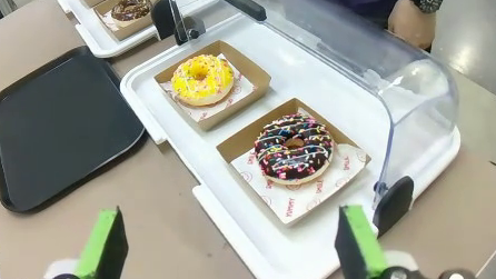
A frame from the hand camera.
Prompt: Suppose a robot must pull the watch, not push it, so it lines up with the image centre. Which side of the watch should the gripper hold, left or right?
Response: left

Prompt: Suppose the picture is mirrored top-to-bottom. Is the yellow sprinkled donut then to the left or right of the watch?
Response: left

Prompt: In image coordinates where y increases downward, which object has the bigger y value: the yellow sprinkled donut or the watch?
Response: the yellow sprinkled donut

